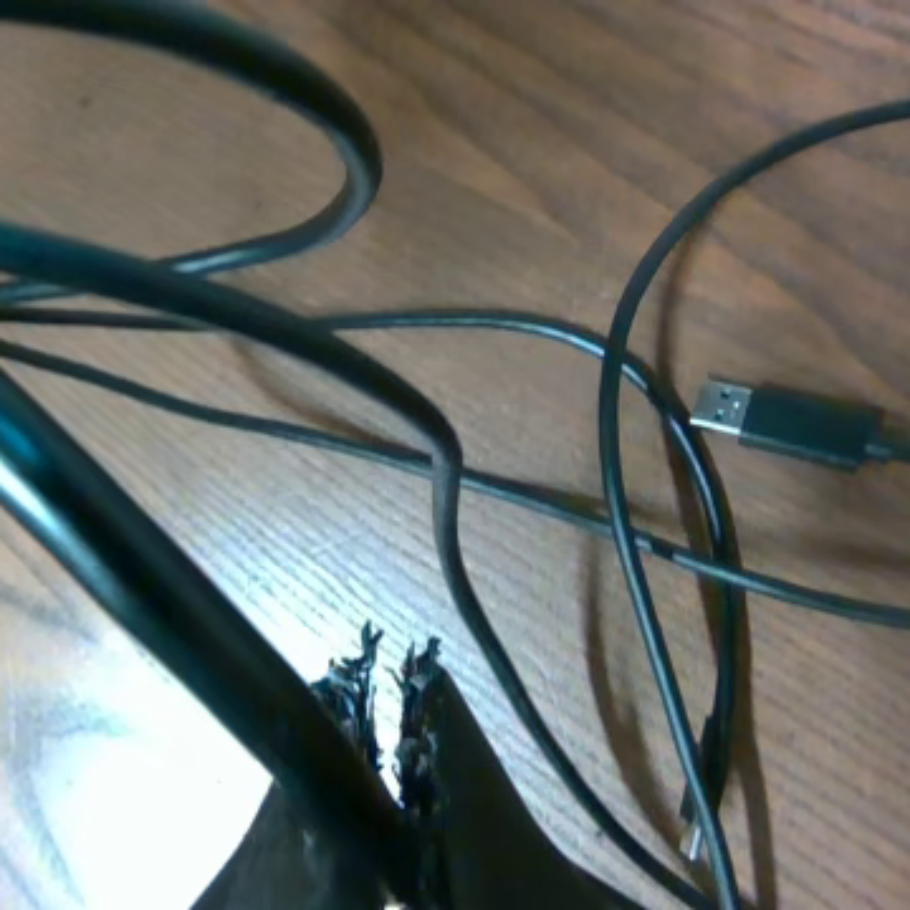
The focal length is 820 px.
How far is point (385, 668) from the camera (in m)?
0.23
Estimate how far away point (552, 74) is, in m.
0.23
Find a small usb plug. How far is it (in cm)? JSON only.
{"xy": [810, 428], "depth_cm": 19.8}
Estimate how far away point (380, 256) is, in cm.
24.4
